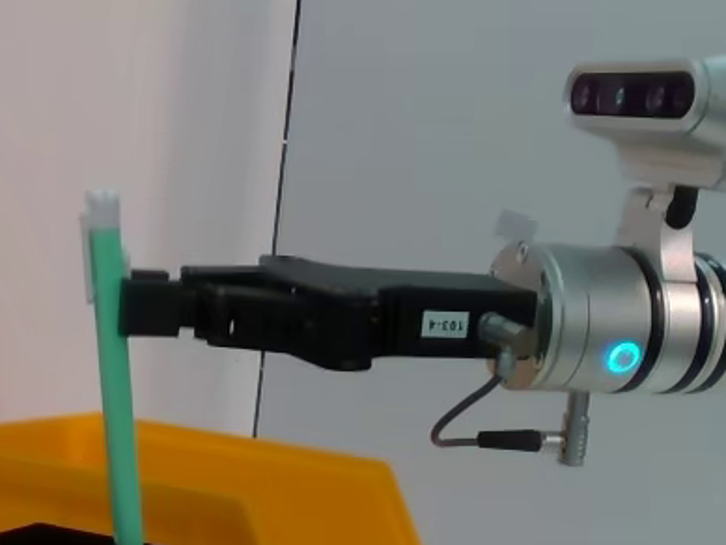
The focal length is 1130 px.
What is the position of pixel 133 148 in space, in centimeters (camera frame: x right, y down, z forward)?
(-14.8, -8.0, 74.7)

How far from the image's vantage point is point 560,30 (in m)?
0.822

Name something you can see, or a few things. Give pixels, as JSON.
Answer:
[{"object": "stick", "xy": [111, 404]}]

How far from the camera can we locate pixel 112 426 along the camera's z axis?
39.8 cm

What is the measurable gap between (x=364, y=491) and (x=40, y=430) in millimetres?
170

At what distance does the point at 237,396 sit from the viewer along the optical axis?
88.3 cm

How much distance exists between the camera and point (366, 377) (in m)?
0.866

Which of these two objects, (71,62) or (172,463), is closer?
(172,463)

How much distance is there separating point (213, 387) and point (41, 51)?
292mm

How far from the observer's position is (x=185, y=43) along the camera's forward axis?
2.574ft

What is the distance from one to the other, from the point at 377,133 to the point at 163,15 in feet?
0.619

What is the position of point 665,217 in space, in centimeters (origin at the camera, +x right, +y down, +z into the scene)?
(12.7, -2.3, 47.5)

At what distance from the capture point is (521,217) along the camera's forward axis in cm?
82.8

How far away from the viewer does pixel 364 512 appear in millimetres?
550

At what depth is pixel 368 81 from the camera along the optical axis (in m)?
0.872

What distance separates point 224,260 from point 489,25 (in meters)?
0.261

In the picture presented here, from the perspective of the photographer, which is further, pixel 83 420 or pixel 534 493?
pixel 534 493

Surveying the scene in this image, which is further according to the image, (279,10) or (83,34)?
(279,10)
